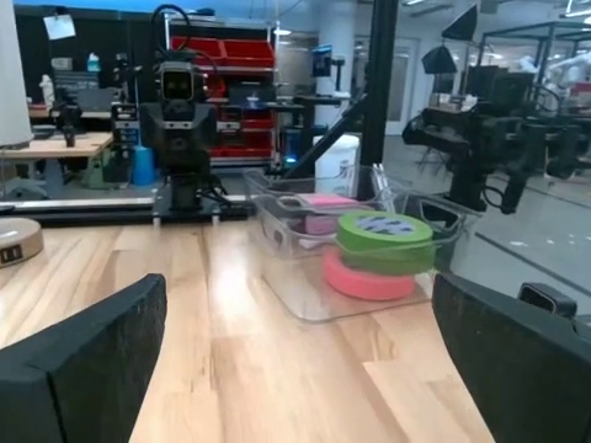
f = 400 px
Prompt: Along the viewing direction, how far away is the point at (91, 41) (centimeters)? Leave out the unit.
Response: 434.4

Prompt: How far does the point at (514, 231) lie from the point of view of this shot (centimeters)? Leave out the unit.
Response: 332.3

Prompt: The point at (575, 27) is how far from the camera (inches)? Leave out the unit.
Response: 183.4

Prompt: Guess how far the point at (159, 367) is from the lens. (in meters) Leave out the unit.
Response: 0.360

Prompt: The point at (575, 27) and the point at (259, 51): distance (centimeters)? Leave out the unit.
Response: 356.2

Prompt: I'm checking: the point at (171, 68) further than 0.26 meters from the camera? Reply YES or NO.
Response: YES

